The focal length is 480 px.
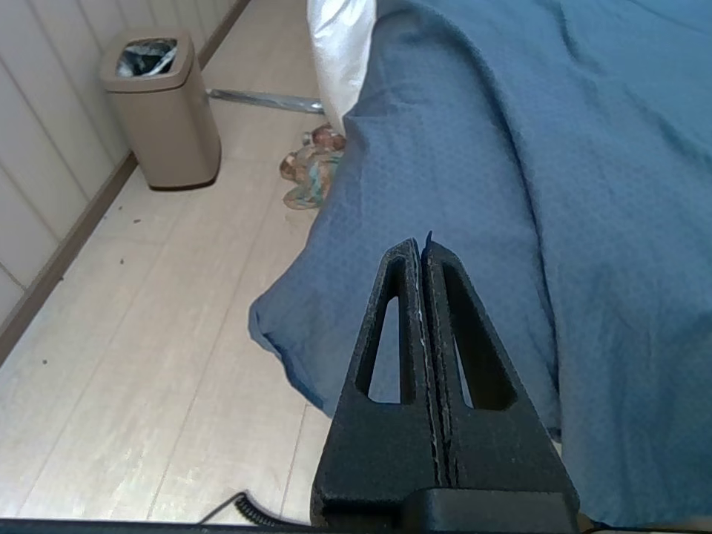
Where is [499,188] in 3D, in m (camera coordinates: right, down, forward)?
(0.103, -0.056, 0.340)

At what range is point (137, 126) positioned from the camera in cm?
114.7

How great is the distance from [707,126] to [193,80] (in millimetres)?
1064

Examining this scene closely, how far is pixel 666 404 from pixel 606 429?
0.176ft

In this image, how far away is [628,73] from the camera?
16.15 inches

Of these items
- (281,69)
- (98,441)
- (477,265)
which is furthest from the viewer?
(281,69)

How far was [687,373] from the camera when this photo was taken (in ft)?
1.15

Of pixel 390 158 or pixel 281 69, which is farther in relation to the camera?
pixel 281 69

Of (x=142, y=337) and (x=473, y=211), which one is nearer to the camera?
(x=473, y=211)

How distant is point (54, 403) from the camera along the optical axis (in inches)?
36.82

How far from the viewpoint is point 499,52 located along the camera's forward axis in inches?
16.27

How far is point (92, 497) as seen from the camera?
0.83m

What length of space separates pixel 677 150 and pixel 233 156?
121.2 cm

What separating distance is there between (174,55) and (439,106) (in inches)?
36.75

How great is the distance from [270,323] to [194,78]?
0.91 meters

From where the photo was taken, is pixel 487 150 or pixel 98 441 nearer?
pixel 487 150

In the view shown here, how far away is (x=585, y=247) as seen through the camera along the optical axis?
1.043ft

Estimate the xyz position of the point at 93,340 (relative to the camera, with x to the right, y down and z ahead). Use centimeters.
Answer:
(-54.5, 15.2, 102.2)

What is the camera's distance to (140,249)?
1178mm

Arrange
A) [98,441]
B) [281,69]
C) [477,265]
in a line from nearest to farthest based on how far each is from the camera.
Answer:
[477,265], [98,441], [281,69]

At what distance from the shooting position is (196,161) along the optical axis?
4.064 ft

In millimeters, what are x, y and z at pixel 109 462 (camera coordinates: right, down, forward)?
(-436, 346, 862)

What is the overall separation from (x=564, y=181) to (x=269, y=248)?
2.946ft
